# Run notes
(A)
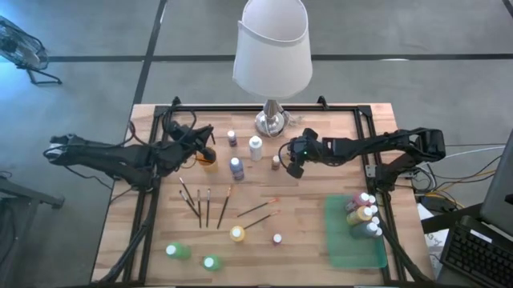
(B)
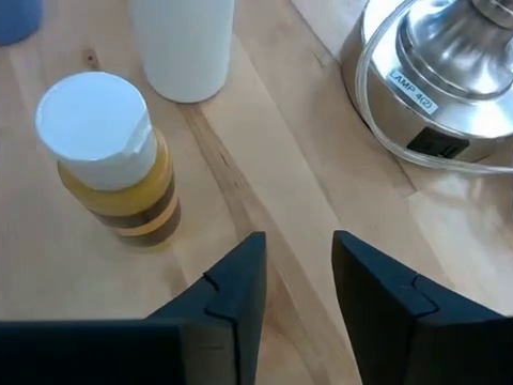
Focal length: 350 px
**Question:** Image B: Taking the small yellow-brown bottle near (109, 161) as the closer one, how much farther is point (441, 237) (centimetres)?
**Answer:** 11.2

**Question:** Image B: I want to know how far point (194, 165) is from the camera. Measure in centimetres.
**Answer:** 19.6

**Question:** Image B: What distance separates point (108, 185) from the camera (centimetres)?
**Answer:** 10.0

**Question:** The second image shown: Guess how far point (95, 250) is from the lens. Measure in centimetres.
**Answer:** 17.3

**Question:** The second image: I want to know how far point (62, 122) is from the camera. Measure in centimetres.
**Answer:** 8.8

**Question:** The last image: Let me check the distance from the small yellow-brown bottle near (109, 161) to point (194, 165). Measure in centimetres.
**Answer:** 10.7

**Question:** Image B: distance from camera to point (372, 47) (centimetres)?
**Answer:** 18.3

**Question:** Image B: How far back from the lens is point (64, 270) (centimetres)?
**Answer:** 16.8

